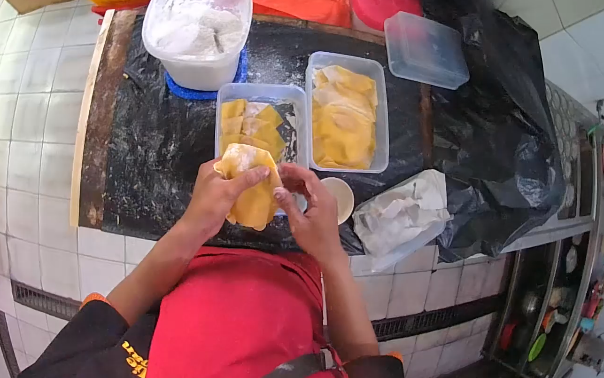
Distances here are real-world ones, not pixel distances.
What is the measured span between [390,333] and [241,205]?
166.2 cm

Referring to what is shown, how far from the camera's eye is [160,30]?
1.248ft

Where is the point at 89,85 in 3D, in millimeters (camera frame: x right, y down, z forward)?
(-453, -220, 470)

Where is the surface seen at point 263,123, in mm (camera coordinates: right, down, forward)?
(-74, -127, 552)

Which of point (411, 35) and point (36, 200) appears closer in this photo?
point (411, 35)

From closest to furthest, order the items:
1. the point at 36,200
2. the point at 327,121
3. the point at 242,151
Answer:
1. the point at 242,151
2. the point at 327,121
3. the point at 36,200

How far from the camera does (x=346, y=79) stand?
1.902 ft

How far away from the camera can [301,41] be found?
586mm

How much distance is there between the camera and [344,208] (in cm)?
56.9

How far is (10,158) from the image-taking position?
1.028 metres

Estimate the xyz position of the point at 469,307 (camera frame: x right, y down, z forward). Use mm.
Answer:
(1305, 911, 1813)

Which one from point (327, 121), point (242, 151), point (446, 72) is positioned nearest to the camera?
point (242, 151)

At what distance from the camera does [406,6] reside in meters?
0.647

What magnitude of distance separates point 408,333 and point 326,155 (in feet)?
5.401

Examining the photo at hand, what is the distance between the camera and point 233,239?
1.777 ft

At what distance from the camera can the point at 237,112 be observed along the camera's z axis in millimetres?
537

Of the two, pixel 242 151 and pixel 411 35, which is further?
pixel 411 35

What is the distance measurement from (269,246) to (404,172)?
344 mm

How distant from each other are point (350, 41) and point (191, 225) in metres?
0.545

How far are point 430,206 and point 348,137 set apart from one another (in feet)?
0.922

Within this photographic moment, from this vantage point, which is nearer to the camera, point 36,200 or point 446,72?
point 446,72

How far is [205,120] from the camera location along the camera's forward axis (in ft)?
1.756

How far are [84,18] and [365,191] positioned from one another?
1804 mm
